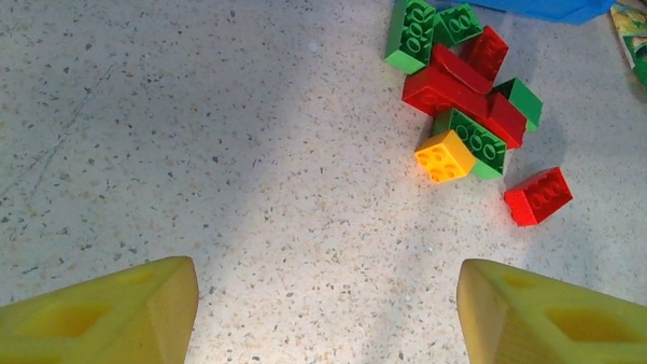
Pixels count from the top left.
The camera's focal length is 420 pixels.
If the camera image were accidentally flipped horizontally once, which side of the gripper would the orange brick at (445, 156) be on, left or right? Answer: left
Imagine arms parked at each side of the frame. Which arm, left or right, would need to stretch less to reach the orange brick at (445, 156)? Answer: right
